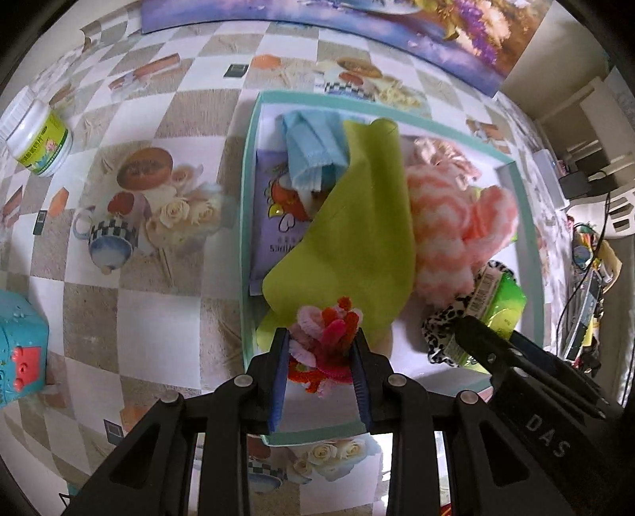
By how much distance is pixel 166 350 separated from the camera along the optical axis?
132mm

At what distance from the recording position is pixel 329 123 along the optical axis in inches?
5.49

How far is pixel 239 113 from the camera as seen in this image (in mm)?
163

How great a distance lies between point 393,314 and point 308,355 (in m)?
0.06

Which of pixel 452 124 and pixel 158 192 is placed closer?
pixel 158 192

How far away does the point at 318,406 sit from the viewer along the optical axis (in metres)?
0.15

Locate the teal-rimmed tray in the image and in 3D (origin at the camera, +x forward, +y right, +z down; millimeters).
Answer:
(245, 222), at (130, -40, -28)

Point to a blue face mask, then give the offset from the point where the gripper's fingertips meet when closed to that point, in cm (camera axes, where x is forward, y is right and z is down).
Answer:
(314,151), offset (-1.2, -0.1, -9.9)

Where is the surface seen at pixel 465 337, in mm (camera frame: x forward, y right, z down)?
(117, 85, 37)

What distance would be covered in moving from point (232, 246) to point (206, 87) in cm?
16.2

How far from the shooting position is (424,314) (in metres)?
0.17

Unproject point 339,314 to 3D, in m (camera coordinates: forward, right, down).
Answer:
(0.112, 0.011, 0.020)

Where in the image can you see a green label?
(38, 139)

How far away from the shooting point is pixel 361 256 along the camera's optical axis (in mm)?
137

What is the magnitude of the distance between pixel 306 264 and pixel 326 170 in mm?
52

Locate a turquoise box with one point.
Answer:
(20, 357)

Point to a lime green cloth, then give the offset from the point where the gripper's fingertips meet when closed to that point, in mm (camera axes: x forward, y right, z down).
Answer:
(357, 230), offset (4, 23, -58)

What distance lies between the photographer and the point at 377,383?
0.260 ft

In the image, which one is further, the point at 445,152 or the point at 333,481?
the point at 445,152

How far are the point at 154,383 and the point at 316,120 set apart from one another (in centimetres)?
20.9

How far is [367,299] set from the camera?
0.14 m
